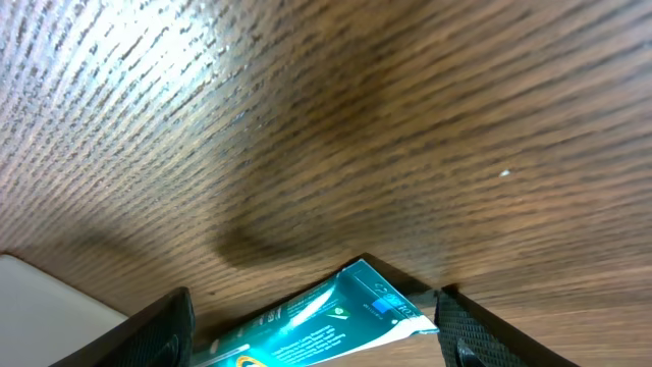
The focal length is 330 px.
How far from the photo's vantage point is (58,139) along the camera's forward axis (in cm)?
7.6

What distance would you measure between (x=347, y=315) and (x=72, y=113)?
8.2 centimetres

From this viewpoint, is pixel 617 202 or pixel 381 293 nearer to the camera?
pixel 617 202

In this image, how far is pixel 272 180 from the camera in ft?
0.240

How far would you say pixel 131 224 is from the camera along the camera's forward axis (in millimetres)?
97

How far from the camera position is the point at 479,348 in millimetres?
72

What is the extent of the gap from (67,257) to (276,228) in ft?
0.299

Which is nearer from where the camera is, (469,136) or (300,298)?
(469,136)

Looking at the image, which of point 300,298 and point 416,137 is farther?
point 300,298

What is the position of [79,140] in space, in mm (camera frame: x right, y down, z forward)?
(-55, -10, 75)

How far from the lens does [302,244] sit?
0.089 metres

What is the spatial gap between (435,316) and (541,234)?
0.135 ft

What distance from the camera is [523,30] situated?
0.044 meters

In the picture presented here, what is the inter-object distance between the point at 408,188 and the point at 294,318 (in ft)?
0.189

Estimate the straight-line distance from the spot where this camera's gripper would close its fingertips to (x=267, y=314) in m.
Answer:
0.029

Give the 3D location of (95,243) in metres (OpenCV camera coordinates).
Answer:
(-0.076, 0.020, 0.109)

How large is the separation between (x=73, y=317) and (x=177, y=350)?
0.079 metres

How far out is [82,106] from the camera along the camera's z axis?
0.067m

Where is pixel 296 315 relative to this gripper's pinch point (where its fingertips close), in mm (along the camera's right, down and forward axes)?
(-8, 5, 5)

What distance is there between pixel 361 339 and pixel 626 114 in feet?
0.263

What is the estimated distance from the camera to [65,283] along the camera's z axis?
13.8 cm

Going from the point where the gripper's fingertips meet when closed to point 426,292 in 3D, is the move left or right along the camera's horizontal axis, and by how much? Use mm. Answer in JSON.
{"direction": "right", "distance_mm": 30}

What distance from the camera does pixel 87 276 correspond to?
13.1 cm

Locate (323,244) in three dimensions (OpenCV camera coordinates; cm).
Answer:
(0.0, 1.6, 8.8)

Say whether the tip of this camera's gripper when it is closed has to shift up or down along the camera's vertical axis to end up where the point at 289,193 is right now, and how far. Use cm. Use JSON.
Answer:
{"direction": "up", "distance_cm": 3.2}
